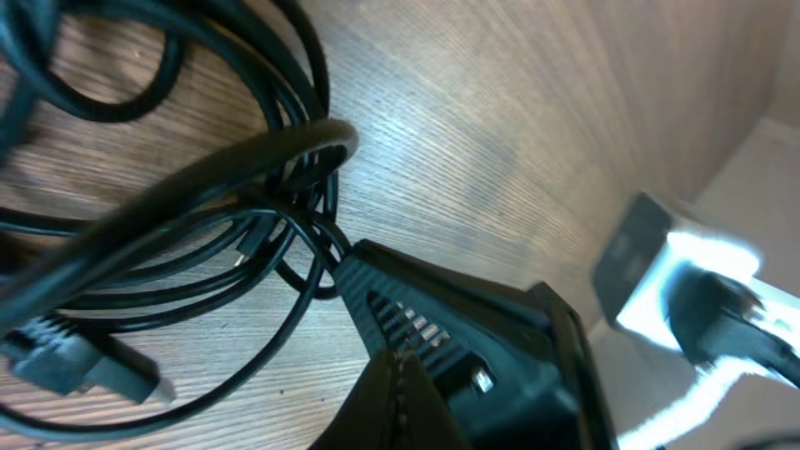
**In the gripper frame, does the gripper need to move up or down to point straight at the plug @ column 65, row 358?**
down

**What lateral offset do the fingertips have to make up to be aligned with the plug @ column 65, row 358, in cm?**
11.4 centimeters to the left

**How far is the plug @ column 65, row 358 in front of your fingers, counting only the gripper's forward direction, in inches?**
1.3 inches

